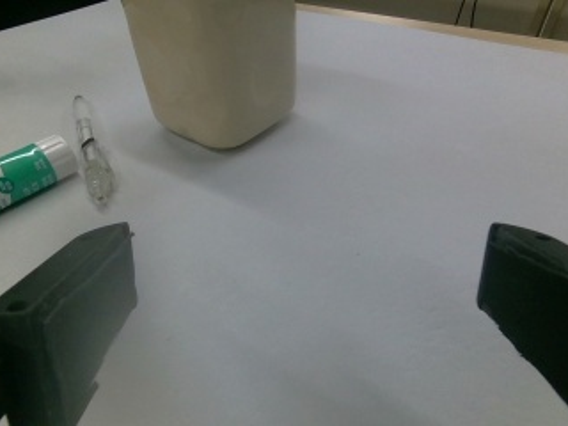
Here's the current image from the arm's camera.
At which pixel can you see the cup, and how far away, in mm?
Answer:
(217, 66), 200 mm
